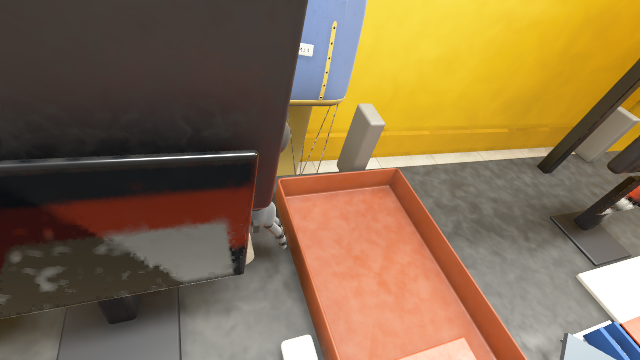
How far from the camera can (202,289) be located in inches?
33.60

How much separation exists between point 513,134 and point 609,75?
1.020 meters

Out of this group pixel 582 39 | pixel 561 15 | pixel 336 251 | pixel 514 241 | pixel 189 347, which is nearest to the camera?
pixel 189 347

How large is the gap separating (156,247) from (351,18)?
106.3cm

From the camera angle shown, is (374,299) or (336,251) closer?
(374,299)

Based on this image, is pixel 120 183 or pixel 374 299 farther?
pixel 374 299

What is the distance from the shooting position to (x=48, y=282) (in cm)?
49.5

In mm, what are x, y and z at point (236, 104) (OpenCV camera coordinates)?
(-109, -98, 421)

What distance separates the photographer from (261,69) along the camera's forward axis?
39.6cm

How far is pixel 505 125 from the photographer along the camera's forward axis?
3.211 metres

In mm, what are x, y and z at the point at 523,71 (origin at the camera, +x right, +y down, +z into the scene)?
(1708, -910, 2712)

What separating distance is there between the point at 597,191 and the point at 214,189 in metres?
1.935

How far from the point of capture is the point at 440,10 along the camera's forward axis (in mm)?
2050

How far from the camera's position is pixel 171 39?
34.0cm

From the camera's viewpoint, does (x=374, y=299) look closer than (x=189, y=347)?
No

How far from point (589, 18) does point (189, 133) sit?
10.787 feet

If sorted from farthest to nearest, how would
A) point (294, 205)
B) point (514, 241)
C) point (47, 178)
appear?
1. point (514, 241)
2. point (294, 205)
3. point (47, 178)

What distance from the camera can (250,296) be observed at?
0.869m

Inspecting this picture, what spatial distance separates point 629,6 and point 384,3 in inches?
85.67

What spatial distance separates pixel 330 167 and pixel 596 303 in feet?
5.993

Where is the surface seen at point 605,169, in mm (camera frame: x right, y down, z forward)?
(1592, -59, 1802)

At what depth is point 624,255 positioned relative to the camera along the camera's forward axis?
1.306m

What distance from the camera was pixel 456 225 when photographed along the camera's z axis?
1.232 meters
